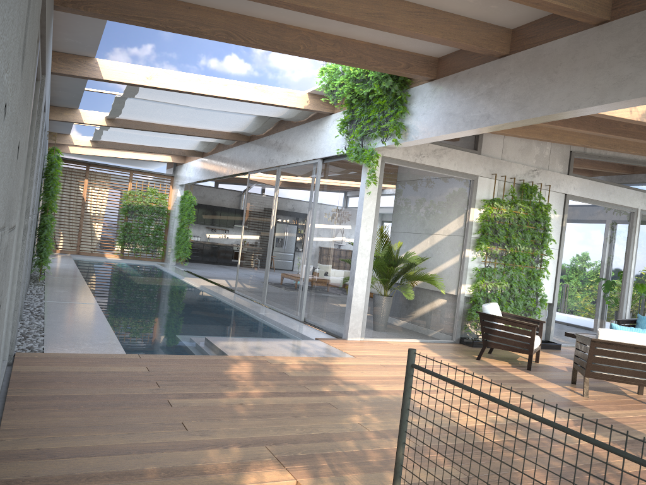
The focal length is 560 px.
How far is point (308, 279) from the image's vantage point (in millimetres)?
9320

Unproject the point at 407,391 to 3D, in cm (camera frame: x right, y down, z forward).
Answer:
(36, 64, 240)

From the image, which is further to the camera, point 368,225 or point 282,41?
point 368,225

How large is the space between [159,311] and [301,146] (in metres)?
3.77

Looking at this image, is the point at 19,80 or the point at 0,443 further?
the point at 0,443

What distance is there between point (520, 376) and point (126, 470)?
5.08 metres

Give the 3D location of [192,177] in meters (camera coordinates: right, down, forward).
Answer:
(-4.05, -2.03, 17.39)

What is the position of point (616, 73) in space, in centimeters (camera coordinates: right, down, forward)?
(236, -136, 450)

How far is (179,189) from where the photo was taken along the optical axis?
62.9 ft

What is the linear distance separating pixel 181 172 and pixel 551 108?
51.1 ft

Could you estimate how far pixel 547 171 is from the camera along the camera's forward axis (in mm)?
9428

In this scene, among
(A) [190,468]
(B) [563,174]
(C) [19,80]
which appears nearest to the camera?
(C) [19,80]

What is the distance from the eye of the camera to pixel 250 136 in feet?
42.0

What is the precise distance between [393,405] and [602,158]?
24.4 feet

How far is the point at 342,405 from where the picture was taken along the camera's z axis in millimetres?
4633

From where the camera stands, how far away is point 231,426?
382cm

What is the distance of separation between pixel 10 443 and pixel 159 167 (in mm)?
17456

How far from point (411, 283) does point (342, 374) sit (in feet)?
9.65

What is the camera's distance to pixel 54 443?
3.21 metres

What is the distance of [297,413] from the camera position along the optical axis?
4289mm

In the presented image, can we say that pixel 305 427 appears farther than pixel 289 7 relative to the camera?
No

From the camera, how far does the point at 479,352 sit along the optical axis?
813 centimetres

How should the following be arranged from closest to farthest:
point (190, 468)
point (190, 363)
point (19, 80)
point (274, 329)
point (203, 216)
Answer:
1. point (19, 80)
2. point (190, 468)
3. point (190, 363)
4. point (274, 329)
5. point (203, 216)
